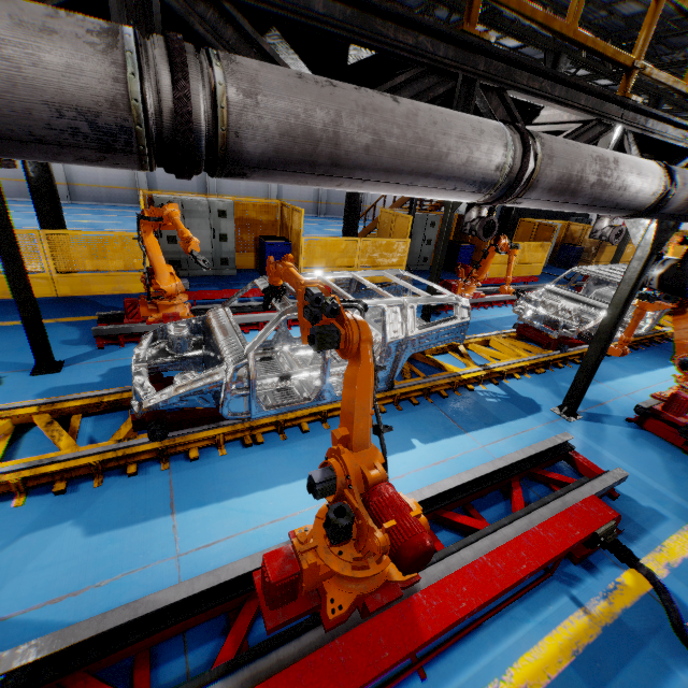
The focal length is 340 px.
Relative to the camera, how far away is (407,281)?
659 centimetres

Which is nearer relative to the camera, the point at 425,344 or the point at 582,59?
the point at 425,344

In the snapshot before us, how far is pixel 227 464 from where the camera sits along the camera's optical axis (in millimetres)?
4180

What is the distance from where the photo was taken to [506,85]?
99.1 inches

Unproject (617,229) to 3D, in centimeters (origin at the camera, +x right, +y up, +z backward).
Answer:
(857, 359, -1077)

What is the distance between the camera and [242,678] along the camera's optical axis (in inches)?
86.0

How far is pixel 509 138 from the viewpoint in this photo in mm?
2123

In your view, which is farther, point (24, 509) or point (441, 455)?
point (441, 455)

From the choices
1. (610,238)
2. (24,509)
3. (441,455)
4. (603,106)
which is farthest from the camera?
(610,238)

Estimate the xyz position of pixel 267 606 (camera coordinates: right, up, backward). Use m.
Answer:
(-0.57, -1.95, -2.55)

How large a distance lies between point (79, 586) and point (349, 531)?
2377mm

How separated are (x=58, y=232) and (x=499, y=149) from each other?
914cm

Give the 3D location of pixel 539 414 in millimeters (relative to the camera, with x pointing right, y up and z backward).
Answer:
(3330, -1202, -5871)

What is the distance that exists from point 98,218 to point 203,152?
19.7 m

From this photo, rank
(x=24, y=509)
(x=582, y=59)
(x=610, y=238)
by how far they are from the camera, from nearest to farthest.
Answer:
(x=24, y=509) → (x=610, y=238) → (x=582, y=59)

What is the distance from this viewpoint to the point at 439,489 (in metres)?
3.71

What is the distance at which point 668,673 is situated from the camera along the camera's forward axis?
2779 mm

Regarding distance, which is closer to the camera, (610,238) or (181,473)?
(181,473)

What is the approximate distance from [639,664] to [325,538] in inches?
110

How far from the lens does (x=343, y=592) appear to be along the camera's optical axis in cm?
261

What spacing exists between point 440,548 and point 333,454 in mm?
1673

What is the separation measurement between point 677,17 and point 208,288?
58.8ft

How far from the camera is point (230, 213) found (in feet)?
33.3
